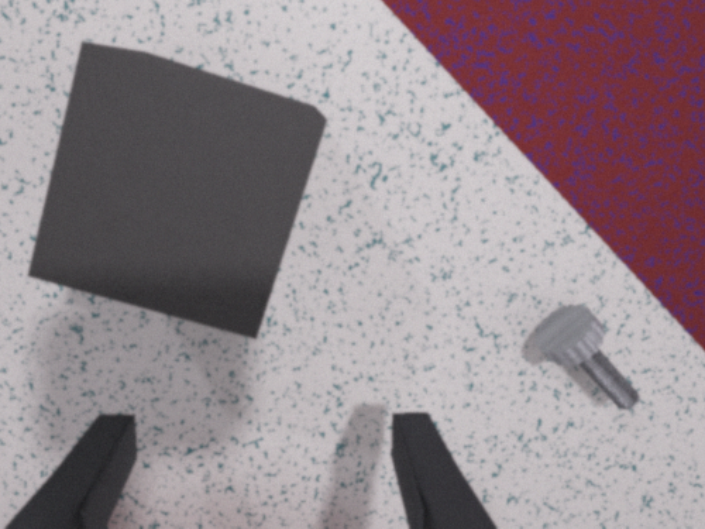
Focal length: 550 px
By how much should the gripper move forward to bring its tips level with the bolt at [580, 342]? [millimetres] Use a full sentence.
Moving straight along its axis, the tool tip reaches the level of the bolt at [580, 342] after 15 mm.

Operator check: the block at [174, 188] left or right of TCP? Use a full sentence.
Measured against the claw, the block at [174, 188] lies left.

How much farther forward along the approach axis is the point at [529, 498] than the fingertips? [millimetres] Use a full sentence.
The forward offset of the point at [529, 498] from the gripper's fingertips along the approach axis is 36 mm.

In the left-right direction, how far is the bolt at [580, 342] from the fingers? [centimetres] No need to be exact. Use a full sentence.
Centering the tool tip on the bolt at [580, 342] calls for a sideways translation of 9 cm to the right.

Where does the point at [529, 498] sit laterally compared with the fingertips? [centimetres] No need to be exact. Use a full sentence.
The arm's lateral step to align the jaws with the point at [529, 498] is 9 cm to the right.

